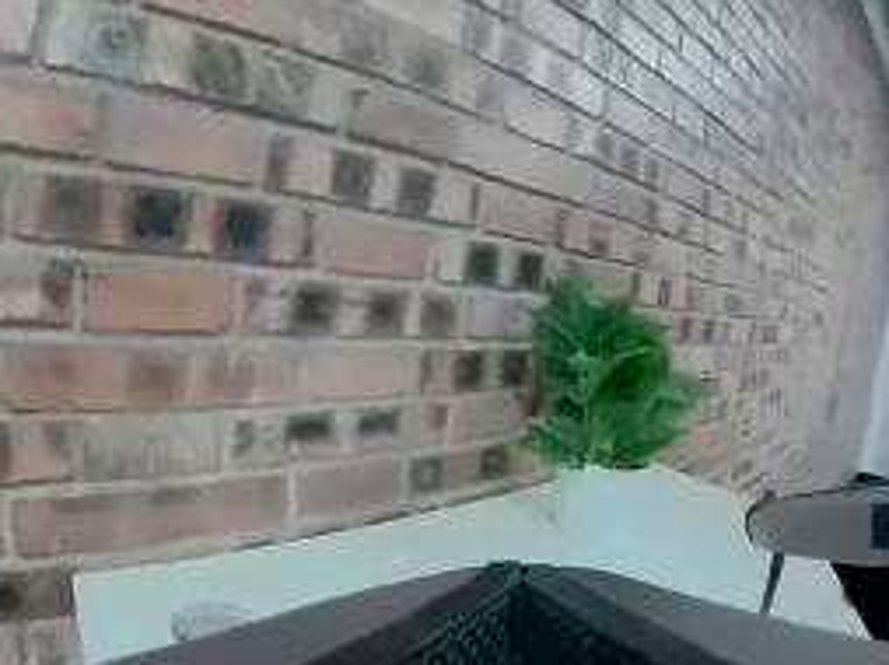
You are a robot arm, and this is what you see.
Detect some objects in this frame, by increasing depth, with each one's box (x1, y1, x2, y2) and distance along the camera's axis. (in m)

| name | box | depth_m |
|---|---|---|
| white plant pot | [553, 469, 648, 567] | 0.537 |
| green potted plant | [525, 273, 707, 539] | 0.554 |

